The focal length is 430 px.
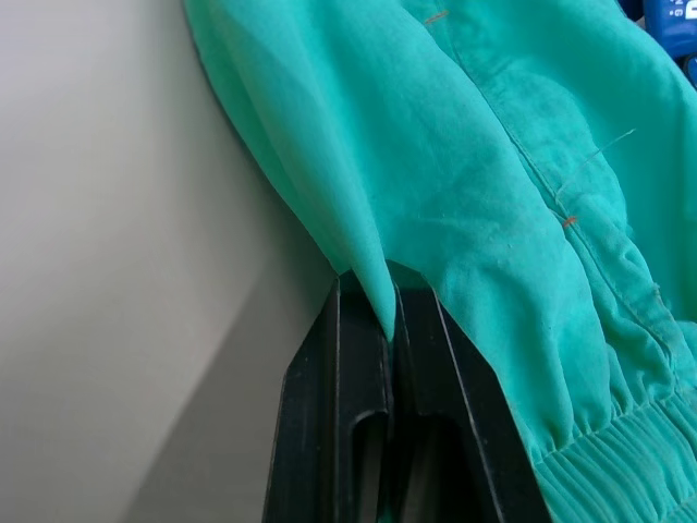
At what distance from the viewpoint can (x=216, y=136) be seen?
104 mm

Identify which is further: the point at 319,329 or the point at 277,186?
the point at 277,186

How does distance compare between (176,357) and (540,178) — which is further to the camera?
(540,178)

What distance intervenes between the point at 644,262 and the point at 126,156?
0.14 meters

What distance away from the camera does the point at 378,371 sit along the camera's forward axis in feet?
0.20

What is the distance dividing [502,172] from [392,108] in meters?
0.03

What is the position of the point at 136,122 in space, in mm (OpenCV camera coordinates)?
(-50, -32, 99)

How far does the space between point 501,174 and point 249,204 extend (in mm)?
61

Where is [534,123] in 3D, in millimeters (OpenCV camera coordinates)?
(56, -41, 129)

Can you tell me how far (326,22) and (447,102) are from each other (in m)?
0.04

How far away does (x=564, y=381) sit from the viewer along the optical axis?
0.316 feet

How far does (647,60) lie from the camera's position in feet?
0.42

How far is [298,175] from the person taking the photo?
0.272 ft

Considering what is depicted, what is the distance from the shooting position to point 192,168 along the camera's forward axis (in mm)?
100

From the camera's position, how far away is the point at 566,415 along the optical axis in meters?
0.09

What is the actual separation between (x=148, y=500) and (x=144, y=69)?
96 millimetres

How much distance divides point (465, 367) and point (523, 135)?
0.09 meters

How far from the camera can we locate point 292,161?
0.08 meters

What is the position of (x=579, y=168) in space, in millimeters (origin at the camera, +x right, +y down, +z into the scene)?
(70, -27, 127)

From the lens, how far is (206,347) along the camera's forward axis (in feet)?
0.28

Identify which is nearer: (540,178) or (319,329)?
(319,329)
